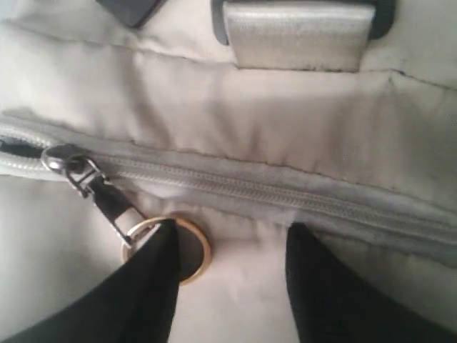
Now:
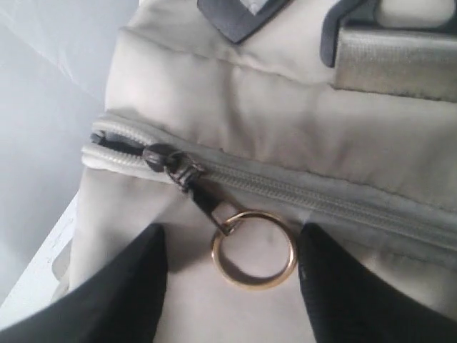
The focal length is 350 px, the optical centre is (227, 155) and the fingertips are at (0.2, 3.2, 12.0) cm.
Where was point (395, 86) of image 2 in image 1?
[295, 60]
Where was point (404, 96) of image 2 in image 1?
[306, 71]
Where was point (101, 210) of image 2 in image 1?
[11, 220]
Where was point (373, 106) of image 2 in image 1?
[278, 83]
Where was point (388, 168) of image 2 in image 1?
[301, 147]
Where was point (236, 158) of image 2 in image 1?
[149, 150]
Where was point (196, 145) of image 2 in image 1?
[102, 140]
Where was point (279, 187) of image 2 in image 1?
[197, 177]
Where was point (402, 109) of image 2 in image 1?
[305, 85]
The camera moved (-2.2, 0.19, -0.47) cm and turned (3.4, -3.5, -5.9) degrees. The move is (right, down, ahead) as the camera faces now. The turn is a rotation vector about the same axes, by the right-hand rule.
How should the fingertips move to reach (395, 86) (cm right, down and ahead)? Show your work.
In image 1: (295, 60)
Lens distortion: small
Without the rotation = (295, 60) rotated by (-3.4, 3.5, 5.9) degrees = (325, 89)
Parallax in x = 325 - 395 = -70 px
Pixels from centre = 325 - 227 = 98 px
Depth = (focal length · move right - pixels from centre · move ahead) / parallax = (350 · (-2.2) - 98 · (-0.47)) / (-70) = (-770 - (-46.06)) / (-70) = -723.94 / (-70) = 10.3 cm
Right of the camera = (x - centre x) · depth / focal length = (395 - 227) · 10.3 / 350 = 4.9 cm
Down from the camera = (y - centre y) · depth / focal length = (86 - 155) · 10.3 / 350 = -2.0 cm
From the fingertips = (right, down, depth) - fingertips = (4.9, -2.0, 10.3) - (0.2, 3.2, 12.0) = (4.7, -5.2, -1.7) cm
Is that point where the fingertips would close? no
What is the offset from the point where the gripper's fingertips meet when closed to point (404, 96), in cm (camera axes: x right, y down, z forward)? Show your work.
In image 1: (306, 71)
Lens distortion: small
Without the rotation = (306, 71) rotated by (-3.4, 3.5, 5.9) degrees = (335, 101)
Parallax in x = 335 - 404 = -69 px
Pixels from centre = 335 - 227 = 108 px
Depth = (focal length · move right - pixels from centre · move ahead) / parallax = (350 · (-2.2) - 108 · (-0.47)) / (-69) = (-770 - (-50.76)) / (-69) = -719.24 / (-69) = 10.4 cm
Right of the camera = (x - centre x) · depth / focal length = (404 - 227) · 10.4 / 350 = 5.3 cm
Down from the camera = (y - centre y) · depth / focal length = (96 - 155) · 10.4 / 350 = -1.8 cm
From the fingertips = (right, down, depth) - fingertips = (5.3, -1.8, 10.4) - (0.2, 3.2, 12.0) = (5.1, -5.0, -1.6) cm
Is that point where the fingertips would close? no
